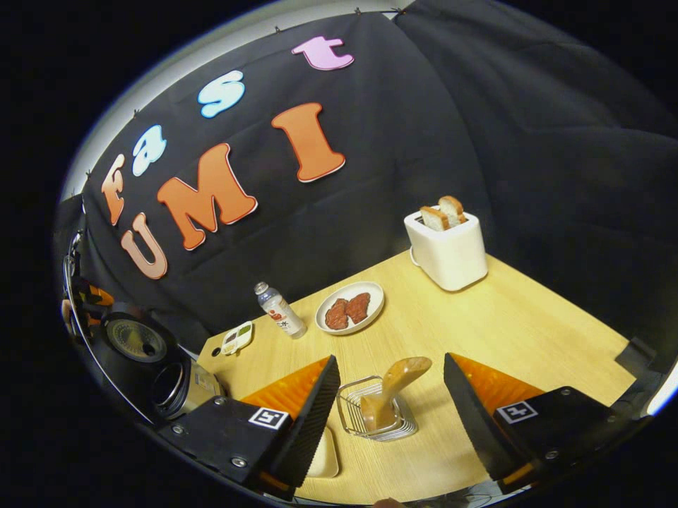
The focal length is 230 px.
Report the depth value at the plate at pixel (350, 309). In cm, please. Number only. 57.9
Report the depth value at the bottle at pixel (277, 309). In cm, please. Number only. 55.7
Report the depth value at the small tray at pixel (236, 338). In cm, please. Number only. 73.4
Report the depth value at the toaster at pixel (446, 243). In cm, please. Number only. 40.0
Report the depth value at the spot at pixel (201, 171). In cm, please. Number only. 63.8
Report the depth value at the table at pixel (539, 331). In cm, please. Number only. 24.5
